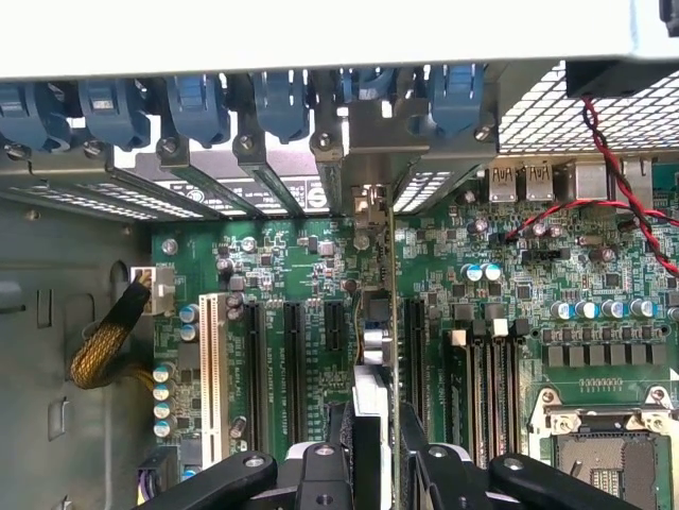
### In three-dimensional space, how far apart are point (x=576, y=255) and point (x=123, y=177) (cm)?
About 21.0 cm, straight-line.

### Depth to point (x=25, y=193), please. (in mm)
I'd say 130 mm.

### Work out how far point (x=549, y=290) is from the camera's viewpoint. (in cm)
About 21.5 cm.

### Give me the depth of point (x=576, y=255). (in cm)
It's roughly 21.5 cm from the lens.

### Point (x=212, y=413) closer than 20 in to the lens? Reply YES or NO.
YES

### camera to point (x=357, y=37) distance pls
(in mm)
Maybe 67 mm.

